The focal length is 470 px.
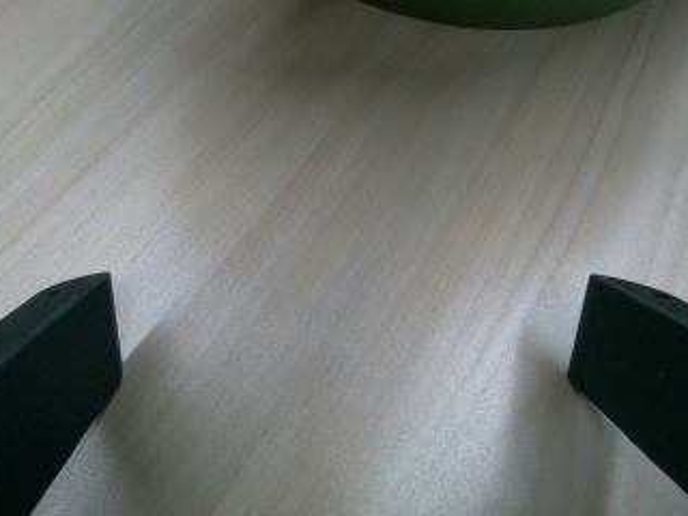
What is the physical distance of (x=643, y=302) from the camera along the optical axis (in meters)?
0.076

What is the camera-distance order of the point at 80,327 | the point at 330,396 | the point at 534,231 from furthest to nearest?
the point at 534,231, the point at 330,396, the point at 80,327

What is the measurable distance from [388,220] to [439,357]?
35 mm

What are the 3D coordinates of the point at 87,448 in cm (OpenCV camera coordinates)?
(-5.0, 3.7, 8.7)

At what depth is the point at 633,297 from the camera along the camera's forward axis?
78mm

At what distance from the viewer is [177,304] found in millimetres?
102

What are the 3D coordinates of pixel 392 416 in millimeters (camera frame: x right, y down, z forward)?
(10, 32, 96)

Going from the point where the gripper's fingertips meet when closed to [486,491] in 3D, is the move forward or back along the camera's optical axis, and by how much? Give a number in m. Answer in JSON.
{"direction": "back", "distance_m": 0.023}

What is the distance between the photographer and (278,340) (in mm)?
100

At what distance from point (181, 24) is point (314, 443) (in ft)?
0.427

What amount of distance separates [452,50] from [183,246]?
0.331 feet

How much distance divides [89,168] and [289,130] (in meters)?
0.054

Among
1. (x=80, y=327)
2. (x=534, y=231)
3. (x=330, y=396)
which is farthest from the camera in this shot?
(x=534, y=231)

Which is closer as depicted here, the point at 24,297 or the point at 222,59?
the point at 24,297

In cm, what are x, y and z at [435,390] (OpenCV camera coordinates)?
(1.9, 2.8, 9.9)

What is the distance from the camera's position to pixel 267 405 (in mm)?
94

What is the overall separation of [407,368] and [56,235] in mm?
88

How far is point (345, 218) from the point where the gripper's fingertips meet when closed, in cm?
1.7

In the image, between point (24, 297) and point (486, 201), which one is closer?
point (24, 297)

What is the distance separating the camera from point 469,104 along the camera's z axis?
13.6 cm

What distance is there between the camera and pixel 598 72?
14.7cm

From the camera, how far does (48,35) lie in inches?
5.39

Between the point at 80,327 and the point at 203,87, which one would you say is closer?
the point at 80,327

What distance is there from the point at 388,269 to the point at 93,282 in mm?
63

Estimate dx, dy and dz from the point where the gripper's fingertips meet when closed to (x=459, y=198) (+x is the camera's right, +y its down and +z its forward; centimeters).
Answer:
(2.9, -2.3, 0.7)

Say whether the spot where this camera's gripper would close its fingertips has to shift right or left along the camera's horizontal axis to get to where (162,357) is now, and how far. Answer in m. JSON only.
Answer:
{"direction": "left", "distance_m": 0.038}

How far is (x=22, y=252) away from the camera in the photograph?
0.104 metres
